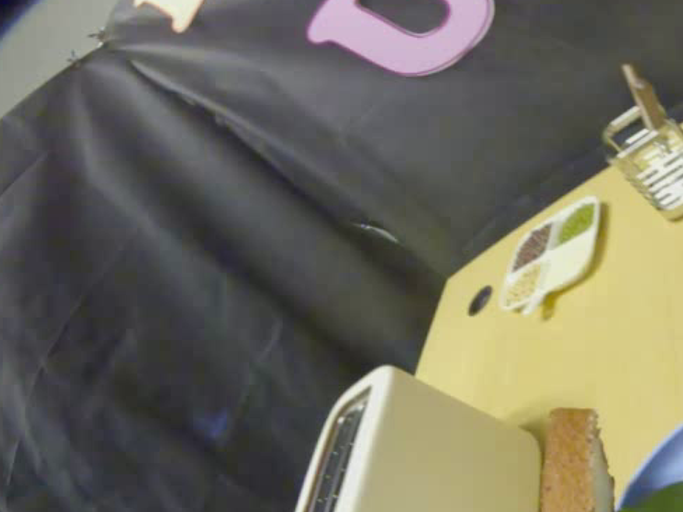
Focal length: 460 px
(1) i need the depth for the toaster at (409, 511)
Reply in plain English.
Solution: Its depth is about 23.2 centimeters.
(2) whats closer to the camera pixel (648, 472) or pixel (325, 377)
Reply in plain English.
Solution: Pretty sure it's pixel (648, 472).
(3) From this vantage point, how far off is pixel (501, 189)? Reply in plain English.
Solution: About 81.4 centimeters from the camera.
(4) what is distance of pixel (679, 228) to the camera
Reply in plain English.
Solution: I'd estimate 35.2 centimeters.
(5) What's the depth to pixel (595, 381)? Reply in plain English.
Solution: Approximately 32.8 centimeters.
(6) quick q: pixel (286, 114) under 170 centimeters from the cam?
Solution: yes
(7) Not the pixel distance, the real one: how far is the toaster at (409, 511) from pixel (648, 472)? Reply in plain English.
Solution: roughly 14.9 centimeters
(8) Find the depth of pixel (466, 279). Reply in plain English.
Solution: About 76.5 centimeters from the camera.
